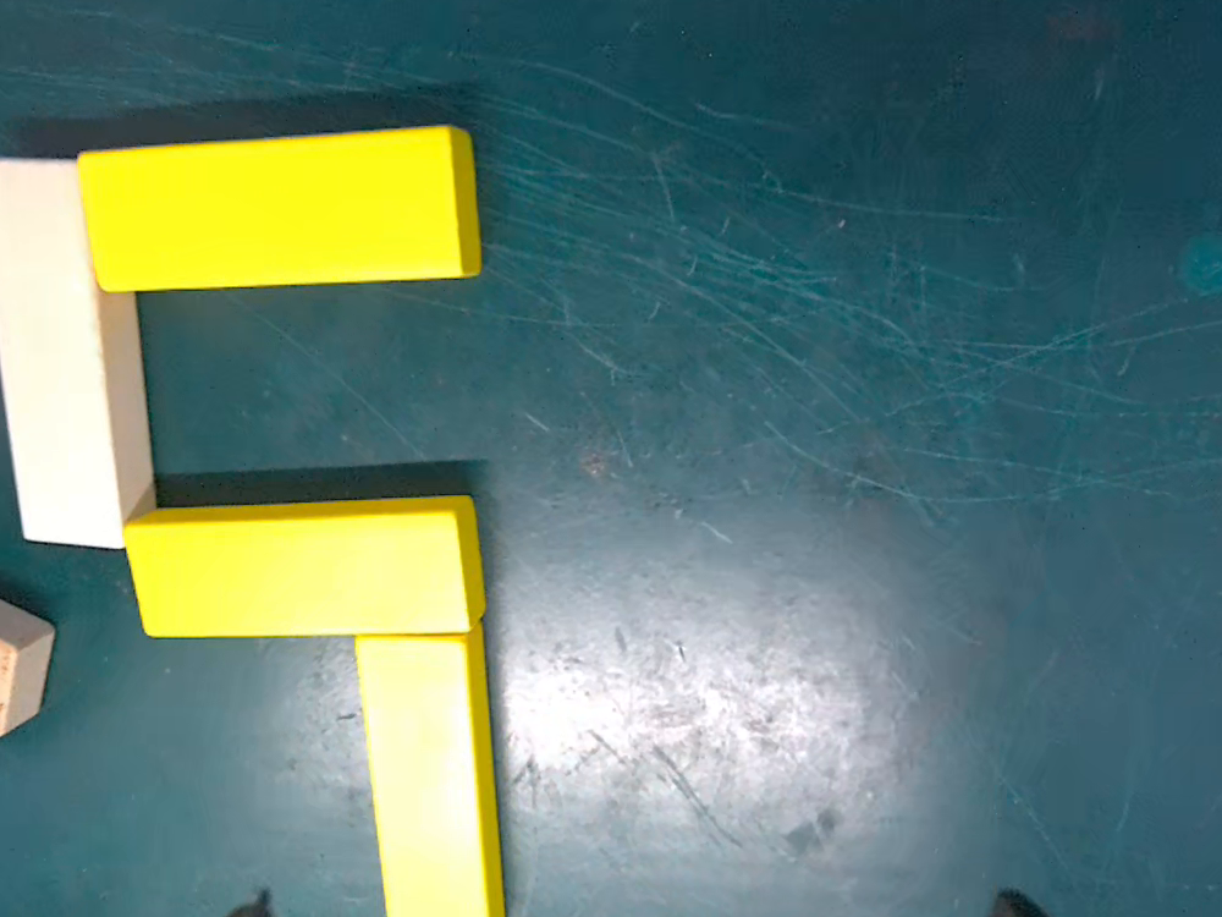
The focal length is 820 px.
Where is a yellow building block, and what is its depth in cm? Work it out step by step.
Pixel: (342, 567)
Edges: (134, 578), (480, 563)
Apparent size = sqrt((480 - 134)^2 + (578 - 563)^2) = 346 px
Real size: about 9.0 cm
Depth = focal length * real size / apparent size = 820 * 9.0 / 346 = 21.3 cm
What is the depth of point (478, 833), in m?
0.216
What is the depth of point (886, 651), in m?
0.203
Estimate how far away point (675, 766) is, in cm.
21.8
